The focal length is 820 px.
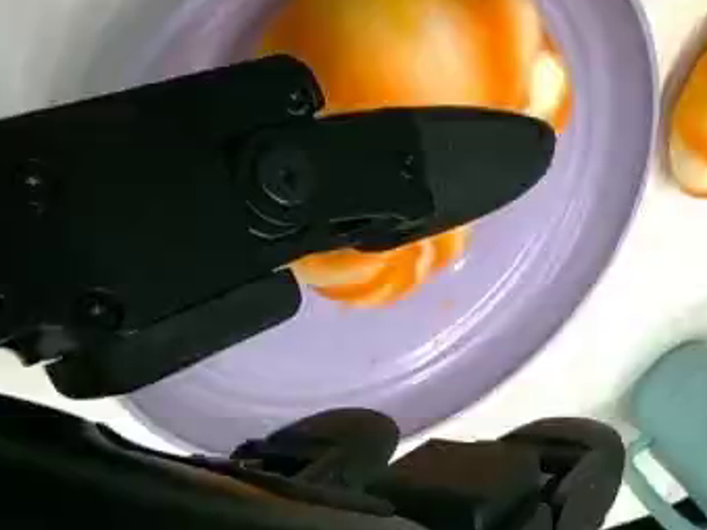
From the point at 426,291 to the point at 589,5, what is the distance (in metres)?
0.111

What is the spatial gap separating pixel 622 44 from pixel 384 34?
97mm

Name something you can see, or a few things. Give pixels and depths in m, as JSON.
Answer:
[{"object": "plate", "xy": [620, 163], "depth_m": 0.289}]

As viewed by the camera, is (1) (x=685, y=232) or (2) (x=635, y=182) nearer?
(2) (x=635, y=182)

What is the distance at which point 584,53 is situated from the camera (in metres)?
0.265

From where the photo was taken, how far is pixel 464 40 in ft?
0.701

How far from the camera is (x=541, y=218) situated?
30.3 centimetres

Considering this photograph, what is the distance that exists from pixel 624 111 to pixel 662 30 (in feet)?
0.125

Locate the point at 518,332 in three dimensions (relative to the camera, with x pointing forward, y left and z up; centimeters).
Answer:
(31.5, -6.5, -2.7)

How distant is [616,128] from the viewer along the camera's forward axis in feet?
0.928

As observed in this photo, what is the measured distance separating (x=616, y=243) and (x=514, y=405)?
0.104 metres

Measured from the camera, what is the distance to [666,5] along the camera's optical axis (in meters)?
0.285

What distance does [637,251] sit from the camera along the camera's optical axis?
0.353m

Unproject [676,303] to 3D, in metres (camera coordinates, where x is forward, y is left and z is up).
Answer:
(0.395, -0.162, -0.019)

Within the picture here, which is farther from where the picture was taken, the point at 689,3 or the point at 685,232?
the point at 685,232

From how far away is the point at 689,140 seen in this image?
12.06 inches

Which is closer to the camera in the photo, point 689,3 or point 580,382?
point 689,3

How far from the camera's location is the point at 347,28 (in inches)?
7.98
